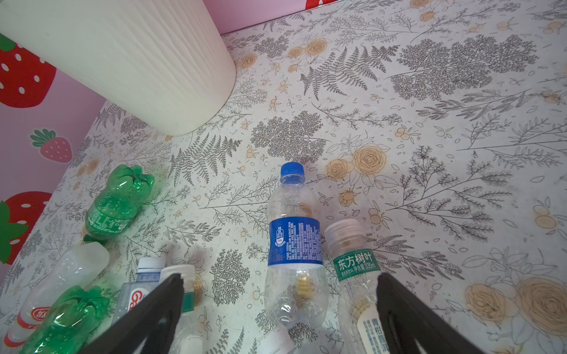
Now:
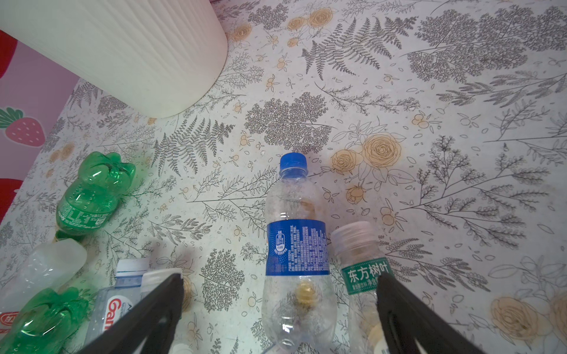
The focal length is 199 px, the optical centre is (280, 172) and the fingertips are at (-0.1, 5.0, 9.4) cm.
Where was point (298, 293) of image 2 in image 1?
[297, 286]
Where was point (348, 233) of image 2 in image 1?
[338, 229]
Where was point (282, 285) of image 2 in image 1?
[283, 279]
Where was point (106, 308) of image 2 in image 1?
[129, 299]
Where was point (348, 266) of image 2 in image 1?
[338, 256]
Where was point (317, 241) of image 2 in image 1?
[311, 235]
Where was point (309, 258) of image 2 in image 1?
[304, 249]
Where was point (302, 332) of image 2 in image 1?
[299, 314]
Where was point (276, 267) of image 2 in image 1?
[276, 257]
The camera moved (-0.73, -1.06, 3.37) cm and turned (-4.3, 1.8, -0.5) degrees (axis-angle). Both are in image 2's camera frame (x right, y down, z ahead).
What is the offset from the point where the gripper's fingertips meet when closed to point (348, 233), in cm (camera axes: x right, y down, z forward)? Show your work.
Same point in image 1: (338, 229)
Lens distortion: small
Corrected for the turn = (338, 229) rotated by (4.3, -1.8, 0.5) degrees = (330, 213)
Shift in y = 213 - 233 = -20 px
Pixels from centre = 213 - 172 = 41 px
Depth = (focal length * move down - pixels from centre * move ahead) / shift = (199 * (-1.06) - 41 * 3.37) / (-20) = (-210.94 - 138.17) / (-20) = -349.11 / (-20) = 17.5 cm
Right of the camera ~ 6.0 cm
Down from the camera ~ 5.0 cm
Offset = (right, down, depth) - fingertips = (6.0, 5.0, 17.5) - (-0.1, 5.0, 9.4) = (6.1, 0.0, 8.1) cm
Between the fingers? no
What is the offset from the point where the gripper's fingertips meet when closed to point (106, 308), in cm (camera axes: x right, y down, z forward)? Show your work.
Same point in image 1: (129, 299)
Lens distortion: small
Corrected for the turn = (129, 299) rotated by (4.3, -1.8, 0.5) degrees = (125, 280)
Shift in y = 280 - 308 = -28 px
Pixels from centre = 280 - 172 = 108 px
Depth = (focal length * move down - pixels from centre * move ahead) / shift = (199 * (-1.06) - 108 * 3.37) / (-28) = (-210.94 - 363.96) / (-28) = -574.9 / (-28) = 20.5 cm
Right of the camera ~ -17.9 cm
Down from the camera ~ 13.2 cm
Offset = (right, down, depth) - fingertips = (-17.9, 13.2, 20.5) - (-0.1, 5.0, 9.4) = (-17.8, 8.2, 11.1) cm
Between the fingers? no
